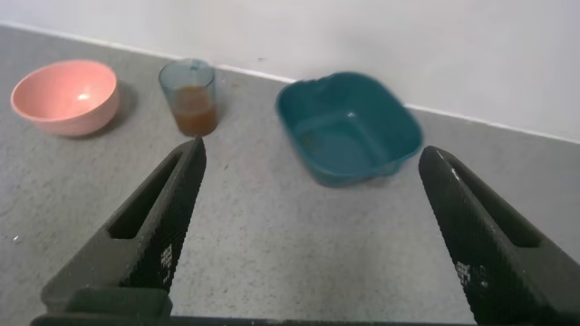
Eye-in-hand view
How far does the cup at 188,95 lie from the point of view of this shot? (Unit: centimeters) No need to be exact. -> Approximately 44cm.
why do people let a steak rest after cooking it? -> Resting lets the juices settle back into the meat so less runs out when you cut it.
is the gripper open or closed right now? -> The gripper is open, with its two fingers spread wide apart.
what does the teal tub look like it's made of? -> smooth plastic
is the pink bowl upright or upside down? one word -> upright
